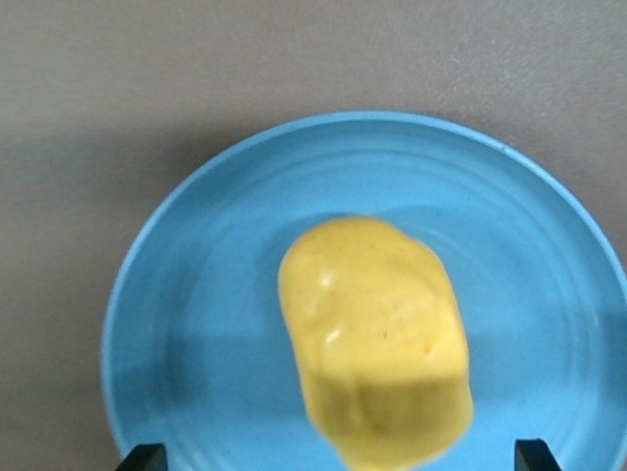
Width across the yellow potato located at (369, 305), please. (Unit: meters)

0.054 m.

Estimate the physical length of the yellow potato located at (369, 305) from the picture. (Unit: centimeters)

8.7 cm.

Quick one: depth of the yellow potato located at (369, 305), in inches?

7.1 in.

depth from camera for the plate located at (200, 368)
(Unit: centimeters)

23.1 cm.

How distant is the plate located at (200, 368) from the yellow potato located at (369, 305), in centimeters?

9.1 cm.

